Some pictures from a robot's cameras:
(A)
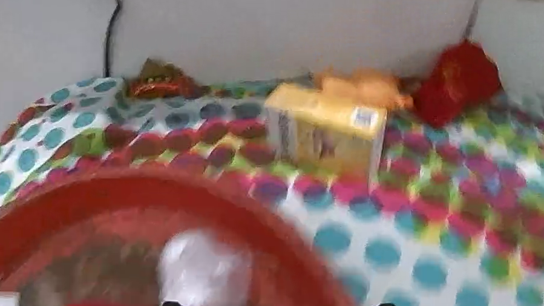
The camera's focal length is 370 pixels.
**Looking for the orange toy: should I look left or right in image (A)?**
right

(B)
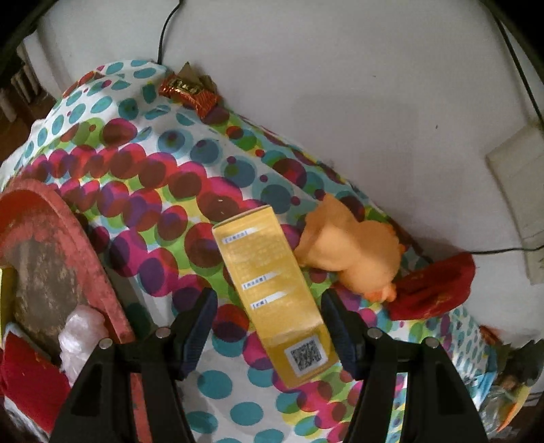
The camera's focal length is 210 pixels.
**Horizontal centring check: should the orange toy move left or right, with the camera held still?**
left

